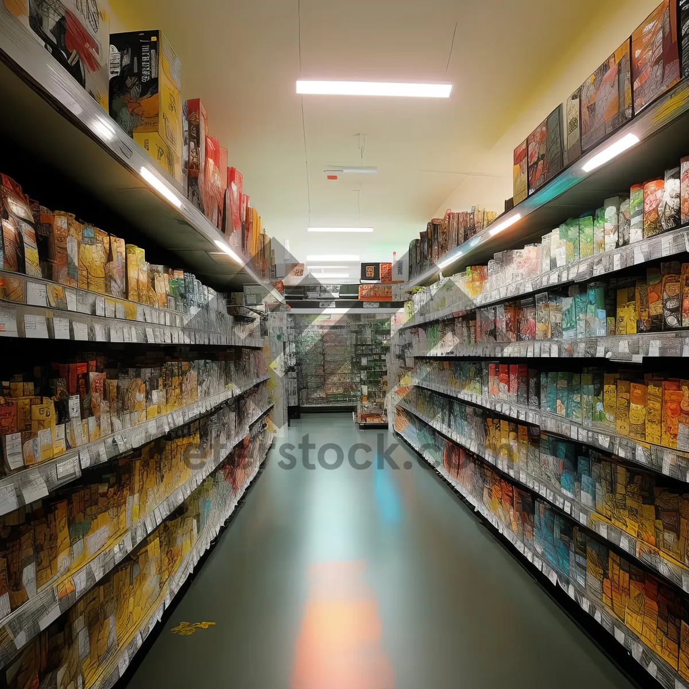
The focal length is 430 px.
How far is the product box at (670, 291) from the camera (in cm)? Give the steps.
Endpoints: (670, 261), (673, 328)
Physical span ≈ 25.6 cm
Span in pixels = √((673 - 670)² + (328 - 261)²) = 67 px
Depth = focal length · physical span / span in pixels = 430 · 25.6 / 67 = 164.3 cm
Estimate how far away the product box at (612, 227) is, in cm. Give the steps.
Endpoints: (612, 197), (609, 250)
Physical span ≈ 24.5 cm
Span in pixels = √((612 - 609)² + (250 - 197)²) = 53 px
Depth = focal length · physical span / span in pixels = 430 · 24.5 / 53 = 198.8 cm
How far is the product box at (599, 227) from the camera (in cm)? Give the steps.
Endpoints: (599, 208), (598, 252)
Physical span ≈ 21.6 cm
Span in pixels = √((599 - 598)² + (252 - 208)²) = 44 px
Depth = focal length · physical span / span in pixels = 430 · 21.6 / 44 = 211.1 cm
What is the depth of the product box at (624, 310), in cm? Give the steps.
Endpoints: (625, 287), (626, 334)
Physical span ≈ 20.9 cm
Span in pixels = √((626 - 625)² + (334 - 287)²) = 47 px
Depth = focal length · physical span / span in pixels = 430 · 20.9 / 47 = 191.2 cm
